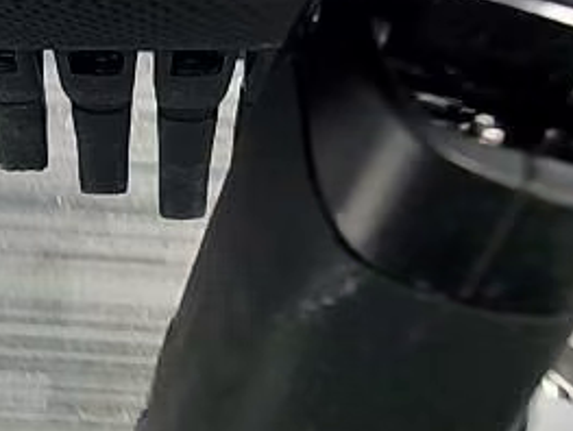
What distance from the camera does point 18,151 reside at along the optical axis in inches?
5.59

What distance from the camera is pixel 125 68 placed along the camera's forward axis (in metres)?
0.111

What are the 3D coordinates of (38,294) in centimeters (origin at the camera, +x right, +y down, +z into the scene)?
(-22.0, 7.2, 56.1)

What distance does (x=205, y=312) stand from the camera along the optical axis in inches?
2.93

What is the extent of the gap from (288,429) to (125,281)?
1.737 feet

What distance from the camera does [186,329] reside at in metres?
0.080

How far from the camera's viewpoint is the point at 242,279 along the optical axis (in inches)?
2.71

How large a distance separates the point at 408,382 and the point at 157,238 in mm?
539

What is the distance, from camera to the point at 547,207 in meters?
0.057

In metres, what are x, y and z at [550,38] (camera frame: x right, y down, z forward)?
(0.021, -0.015, 0.059)

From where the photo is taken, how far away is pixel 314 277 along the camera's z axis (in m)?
0.063

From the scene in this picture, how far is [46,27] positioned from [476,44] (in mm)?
48

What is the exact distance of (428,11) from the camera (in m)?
0.058

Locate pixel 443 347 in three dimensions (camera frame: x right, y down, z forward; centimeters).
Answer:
(1.4, 1.2, 6.5)

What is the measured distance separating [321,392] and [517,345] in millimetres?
19

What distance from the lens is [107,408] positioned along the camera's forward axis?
0.569m
